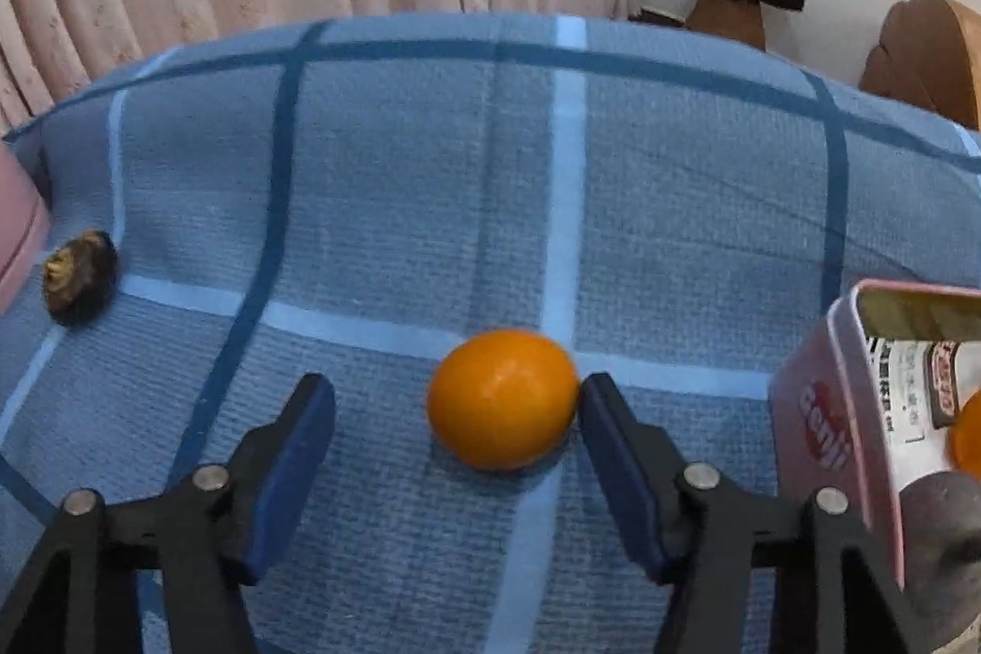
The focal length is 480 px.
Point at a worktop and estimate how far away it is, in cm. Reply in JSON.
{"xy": [661, 213], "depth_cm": 14.6}
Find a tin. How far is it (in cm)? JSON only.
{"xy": [827, 415], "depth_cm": 8.9}
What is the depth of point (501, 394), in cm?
10.6
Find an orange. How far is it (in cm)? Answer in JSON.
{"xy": [503, 409], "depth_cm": 10.5}
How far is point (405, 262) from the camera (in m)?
0.160
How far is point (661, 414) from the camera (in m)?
0.126
